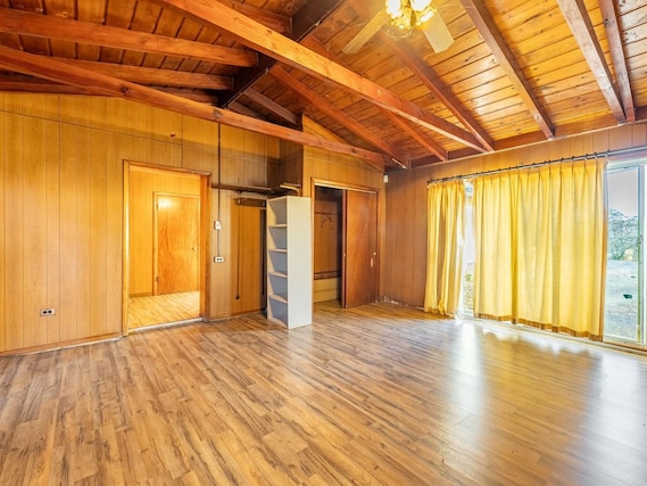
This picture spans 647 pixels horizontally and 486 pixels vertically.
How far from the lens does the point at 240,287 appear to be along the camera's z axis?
489cm

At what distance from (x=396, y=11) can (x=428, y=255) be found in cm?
398

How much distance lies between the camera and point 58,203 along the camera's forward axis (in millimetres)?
3397

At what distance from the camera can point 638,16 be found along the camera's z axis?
228 centimetres

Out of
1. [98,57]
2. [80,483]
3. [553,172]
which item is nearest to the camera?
[80,483]

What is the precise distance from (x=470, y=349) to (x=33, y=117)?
5713 millimetres

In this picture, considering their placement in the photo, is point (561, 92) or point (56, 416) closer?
point (56, 416)

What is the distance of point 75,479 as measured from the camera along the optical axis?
5.20 ft

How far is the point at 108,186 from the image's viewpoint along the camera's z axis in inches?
146

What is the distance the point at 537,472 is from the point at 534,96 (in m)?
3.62

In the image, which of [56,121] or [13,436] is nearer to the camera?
[13,436]

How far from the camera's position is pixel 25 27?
2267 millimetres

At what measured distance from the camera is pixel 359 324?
4.41 meters

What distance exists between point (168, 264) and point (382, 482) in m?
6.31

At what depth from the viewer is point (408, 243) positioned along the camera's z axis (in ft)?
18.2

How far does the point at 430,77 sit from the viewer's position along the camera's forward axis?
3192 millimetres

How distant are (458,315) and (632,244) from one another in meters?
2.31

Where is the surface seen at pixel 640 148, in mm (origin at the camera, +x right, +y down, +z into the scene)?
(3588, -1068, 3241)

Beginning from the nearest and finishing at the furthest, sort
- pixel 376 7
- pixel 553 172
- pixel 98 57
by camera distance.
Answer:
pixel 376 7 → pixel 98 57 → pixel 553 172

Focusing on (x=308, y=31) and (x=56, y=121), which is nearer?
(x=308, y=31)

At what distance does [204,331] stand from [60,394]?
1.71 m

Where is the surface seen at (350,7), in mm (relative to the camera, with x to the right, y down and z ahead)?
(252, -2180, 2658)

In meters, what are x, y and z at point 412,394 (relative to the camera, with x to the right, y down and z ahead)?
(0.76, 1.31, 2.48)
